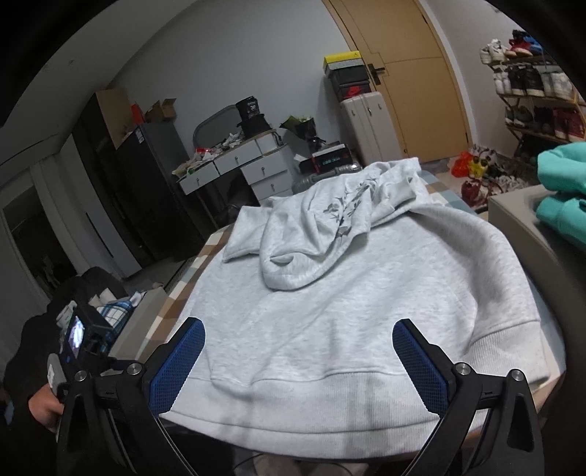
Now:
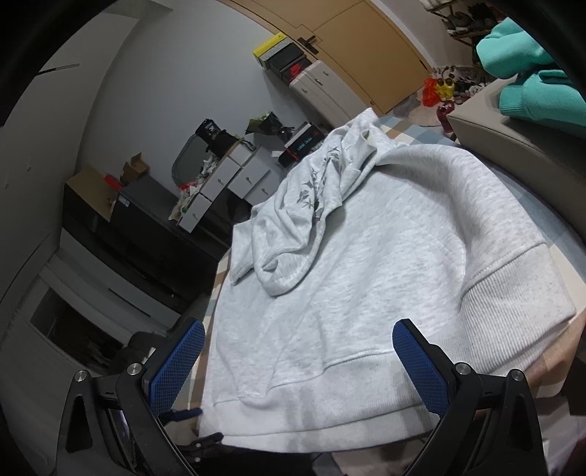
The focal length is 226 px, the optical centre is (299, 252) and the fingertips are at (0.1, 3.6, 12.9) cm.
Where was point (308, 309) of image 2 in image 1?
[323, 314]
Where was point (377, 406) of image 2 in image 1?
[374, 421]
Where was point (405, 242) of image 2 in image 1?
[427, 285]
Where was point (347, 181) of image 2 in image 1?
[379, 212]
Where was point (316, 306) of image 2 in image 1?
[333, 314]
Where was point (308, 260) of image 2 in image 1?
[323, 269]
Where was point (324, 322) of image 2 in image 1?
[339, 331]
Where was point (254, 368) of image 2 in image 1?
[236, 354]
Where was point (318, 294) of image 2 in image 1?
[336, 303]
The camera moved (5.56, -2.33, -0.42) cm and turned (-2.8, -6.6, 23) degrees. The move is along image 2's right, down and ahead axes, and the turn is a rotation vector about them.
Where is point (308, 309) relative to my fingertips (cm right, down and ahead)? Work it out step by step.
In image 1: (323, 314)
Lens distortion: small
With the camera's turn undone = (323, 314) rotated by (2.8, 6.6, -23) degrees = (369, 284)
Shift in x = 369 - 308 = 61 px
Pixels from centre = 369 - 299 = 70 px
Depth = (focal length * move right - pixels from centre * move ahead) / shift = (226 * 5.56 - 70 * (-0.42)) / 61 = (1256.56 - (-29.4)) / 61 = 1285.96 / 61 = 21.1 cm
Right of the camera ~ 0.9 cm
Down from the camera ~ 5.5 cm
Offset = (right, down, depth) - fingertips = (0.9, 5.5, 21.1) - (0.1, 3.6, 12.9) = (0.8, 1.9, 8.2) cm
Between the fingers? no
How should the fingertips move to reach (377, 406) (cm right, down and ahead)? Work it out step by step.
In image 1: (374, 421)
Lens distortion: too large to triangulate
Estimated depth ~ 11.6 cm
Right of the camera ~ 5.1 cm
Down from the camera ~ 10.1 cm
Offset = (right, down, depth) - fingertips = (5.1, 10.1, 11.6) - (0.1, 3.6, 12.9) = (5.0, 6.5, -1.3) cm
Between the fingers? no
